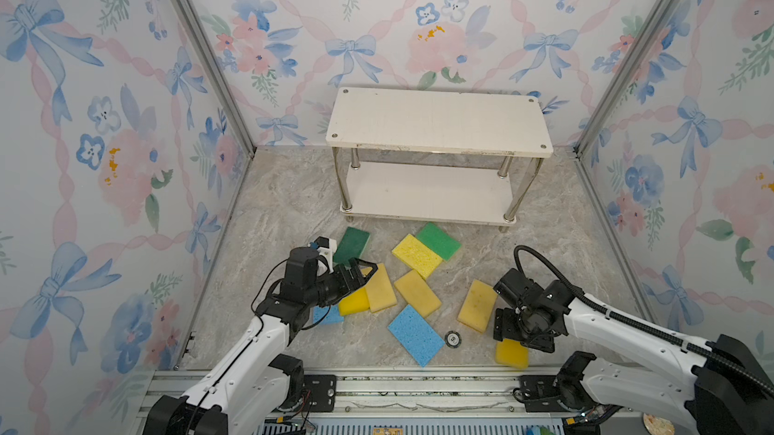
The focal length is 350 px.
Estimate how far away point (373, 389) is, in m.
0.77
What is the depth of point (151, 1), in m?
0.77
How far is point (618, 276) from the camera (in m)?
0.94
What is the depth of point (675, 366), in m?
0.45
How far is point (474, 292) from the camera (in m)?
0.89
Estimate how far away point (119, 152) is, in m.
0.66
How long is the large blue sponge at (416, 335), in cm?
12.4
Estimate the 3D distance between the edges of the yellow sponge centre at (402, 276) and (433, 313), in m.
0.12
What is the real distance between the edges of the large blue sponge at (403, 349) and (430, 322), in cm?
8.6
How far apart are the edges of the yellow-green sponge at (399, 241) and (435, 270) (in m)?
0.13
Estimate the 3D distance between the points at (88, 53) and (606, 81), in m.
1.26
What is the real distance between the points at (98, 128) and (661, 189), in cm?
124.9
